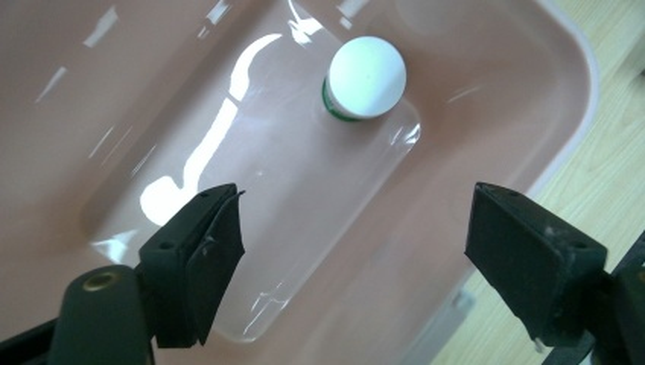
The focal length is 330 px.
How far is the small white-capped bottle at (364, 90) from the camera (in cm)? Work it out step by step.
True size: about 4.2 cm
Edge pixels: (364, 37), (364, 119)
Size in pixels = 119 - 37 = 82 px
Distance from the camera = focal length * true size / size in pixels = 330 * 4.2 / 82 = 16.9 cm
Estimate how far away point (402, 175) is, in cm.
22.4
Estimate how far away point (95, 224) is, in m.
0.210
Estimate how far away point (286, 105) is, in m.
0.219
